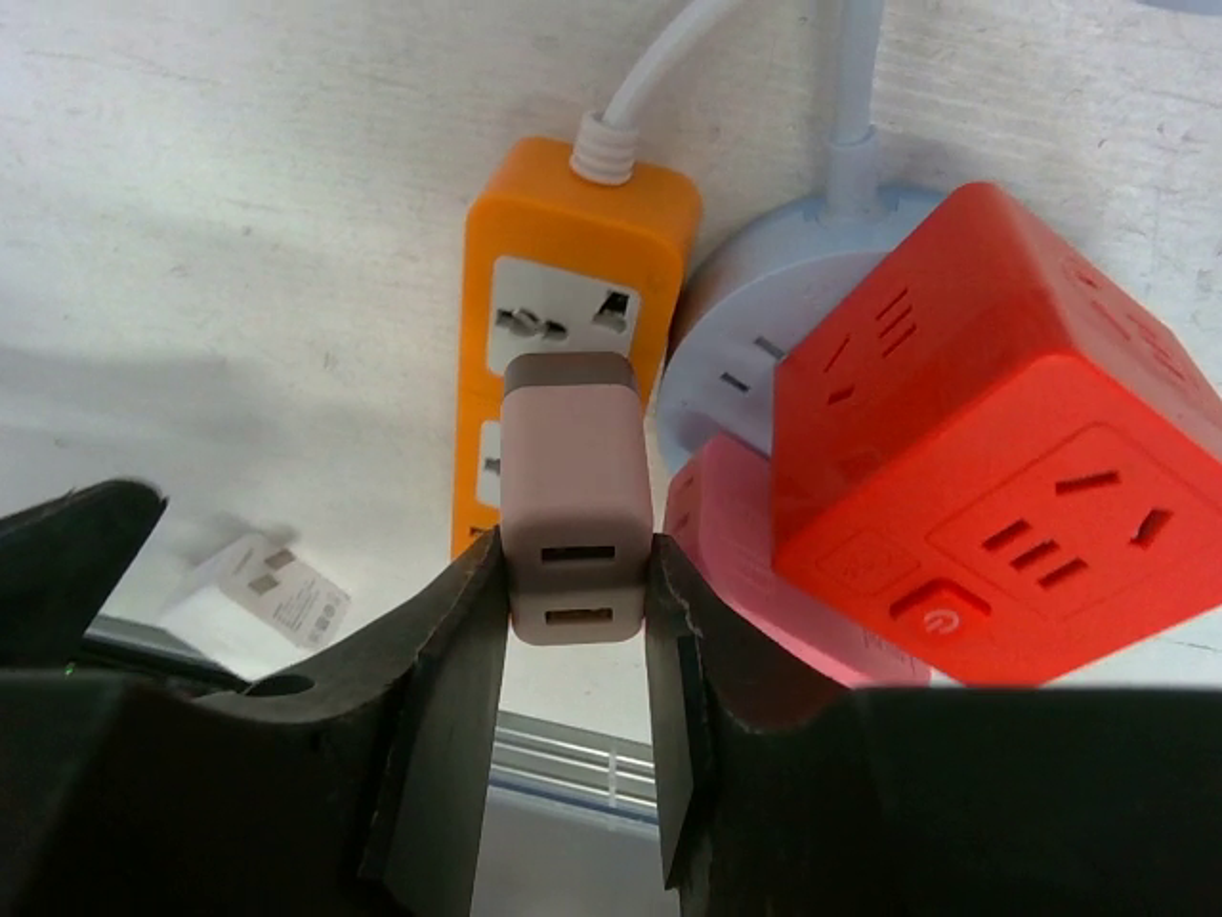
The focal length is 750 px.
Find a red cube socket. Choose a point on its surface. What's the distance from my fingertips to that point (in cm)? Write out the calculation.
Where the fingertips would meet: at (579, 553), depth ~ 14.9 cm
Red cube socket: at (999, 434), depth ~ 10.4 cm
Forward = object depth - fingertip depth = 10.4 - 14.9 = -4.5 cm
Right of the fingertips ~ 6.1 cm
Down from the fingertips ~ -2.1 cm
Distance = sqrt(forward**2 + right**2 + down**2) = sqrt((-4.5)**2 + 6.1**2 + (-2.1)**2) = 7.9 cm
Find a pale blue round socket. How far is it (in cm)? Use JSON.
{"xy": [770, 285], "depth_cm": 15.9}
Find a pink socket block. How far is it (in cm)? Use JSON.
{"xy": [718, 524], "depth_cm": 15.8}
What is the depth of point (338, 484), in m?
0.278
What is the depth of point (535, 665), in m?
0.338
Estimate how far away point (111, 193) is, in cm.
20.9
